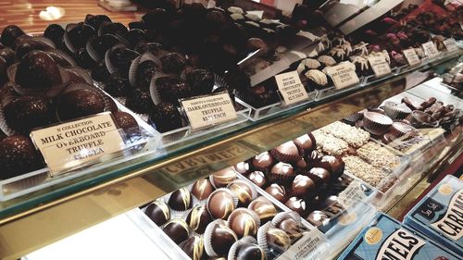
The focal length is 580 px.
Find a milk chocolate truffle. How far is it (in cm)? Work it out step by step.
Position in the image: (80, 104)
Edges: (56, 108), (104, 100)
Size in the image = √((104 - 56)² + (108 - 100)²) = 49 px
True size ≈ 4.0 cm
Distance = focal length × true size / size in the image = 580 × 4.0 / 49 = 47.3 cm
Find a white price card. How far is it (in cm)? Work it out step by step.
Position in the image: (78, 142)
Edges: (40, 151), (118, 131)
Size in the image = √((118 - 40)² + (151 - 131)²) = 81 px
True size ≈ 6.2 cm
Distance = focal length × true size / size in the image = 580 × 6.2 / 81 = 44.4 cm
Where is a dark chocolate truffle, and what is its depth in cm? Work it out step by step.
Position in the image: (29, 113)
Edges: (5, 116), (54, 110)
Size in the image = √((54 - 5)² + (116 - 110)²) = 49 px
True size ≈ 4.0 cm
Distance = focal length × true size / size in the image = 580 × 4.0 / 49 = 47.3 cm
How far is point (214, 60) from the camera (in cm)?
68.2
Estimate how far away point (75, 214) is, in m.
0.451
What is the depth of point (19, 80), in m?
0.499
